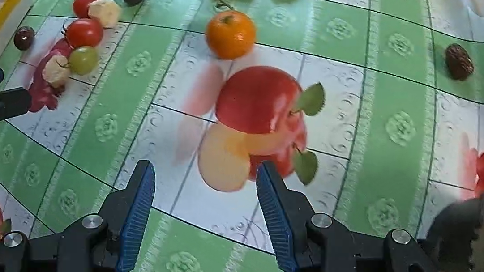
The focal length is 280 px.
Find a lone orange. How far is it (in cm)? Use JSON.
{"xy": [230, 35], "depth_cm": 18.1}
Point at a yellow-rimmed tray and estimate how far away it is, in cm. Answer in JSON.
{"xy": [9, 0], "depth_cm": 28.5}
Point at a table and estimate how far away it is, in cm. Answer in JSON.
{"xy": [400, 49], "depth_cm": 17.0}
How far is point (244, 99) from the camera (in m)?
0.19
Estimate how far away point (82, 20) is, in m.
0.23
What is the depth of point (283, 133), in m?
0.17
